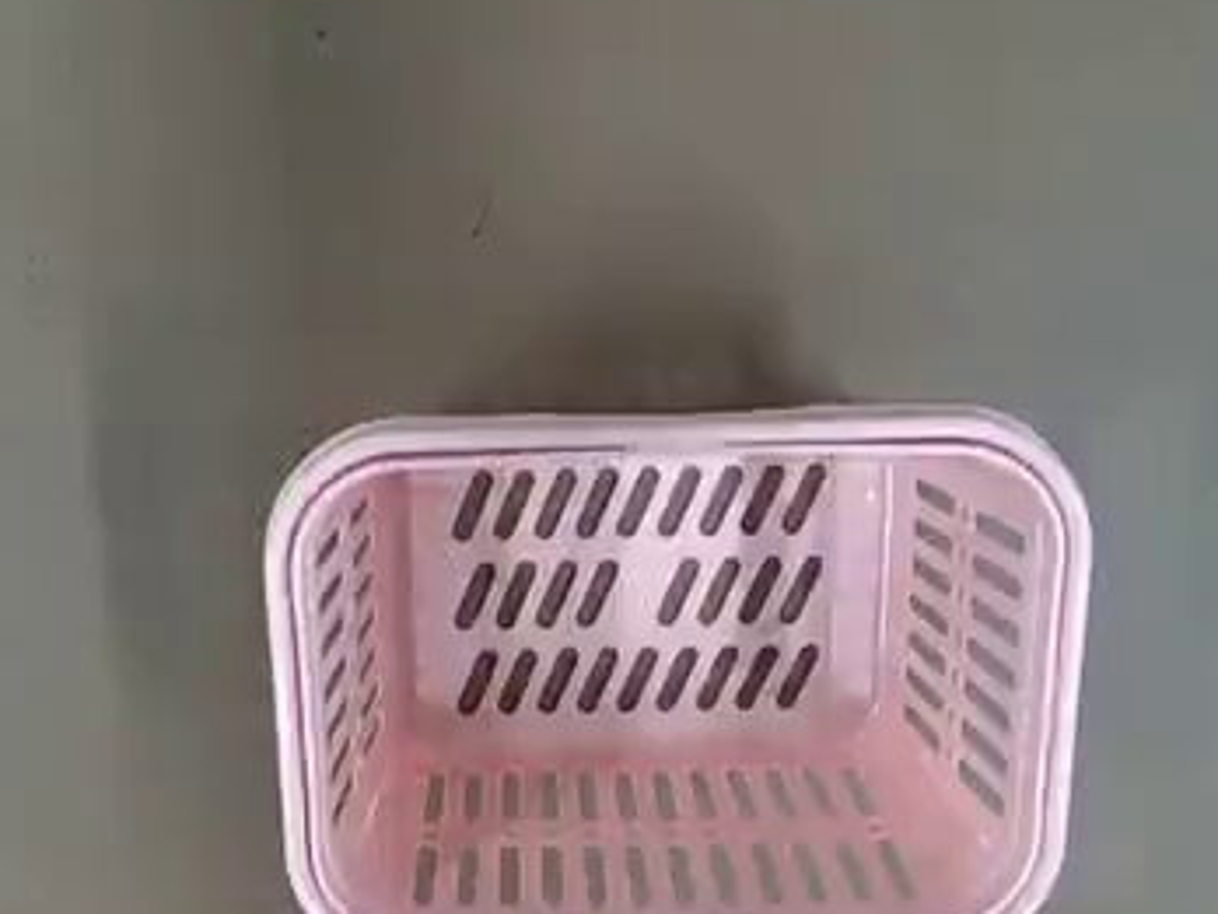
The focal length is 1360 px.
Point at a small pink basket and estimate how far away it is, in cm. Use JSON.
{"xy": [656, 695], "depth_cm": 62.0}
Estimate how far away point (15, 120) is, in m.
0.565
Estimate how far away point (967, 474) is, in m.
0.512
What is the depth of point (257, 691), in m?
0.626
